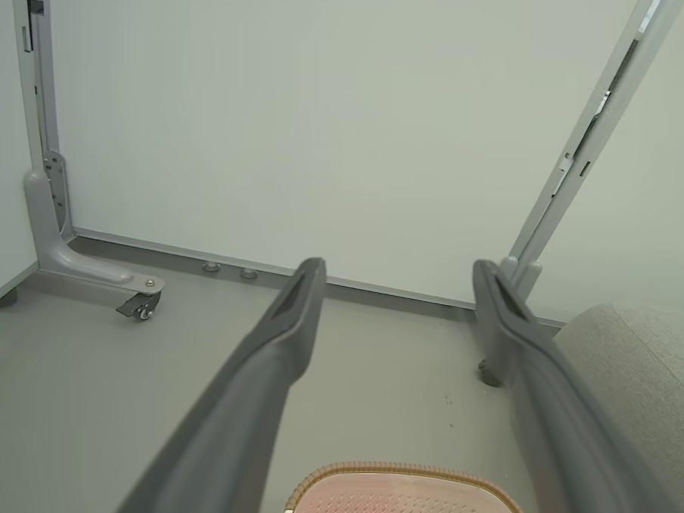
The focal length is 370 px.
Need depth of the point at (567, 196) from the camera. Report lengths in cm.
75.4 centimeters
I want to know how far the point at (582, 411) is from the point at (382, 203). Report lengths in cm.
72.8 centimeters
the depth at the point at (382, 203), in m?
0.772 meters
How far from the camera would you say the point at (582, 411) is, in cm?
5.8 centimeters
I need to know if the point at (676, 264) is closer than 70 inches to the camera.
yes
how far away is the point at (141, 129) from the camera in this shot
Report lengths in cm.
70.1 centimeters
